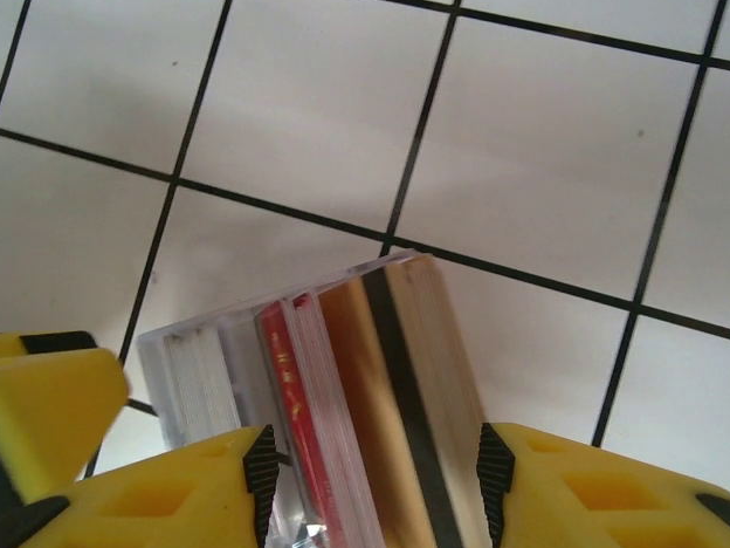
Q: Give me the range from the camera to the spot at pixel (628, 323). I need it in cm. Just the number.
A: 17.7
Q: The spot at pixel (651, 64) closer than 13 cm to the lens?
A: nope
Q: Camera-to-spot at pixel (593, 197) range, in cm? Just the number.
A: 18.1
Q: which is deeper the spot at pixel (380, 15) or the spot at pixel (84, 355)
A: spot at pixel (380, 15)
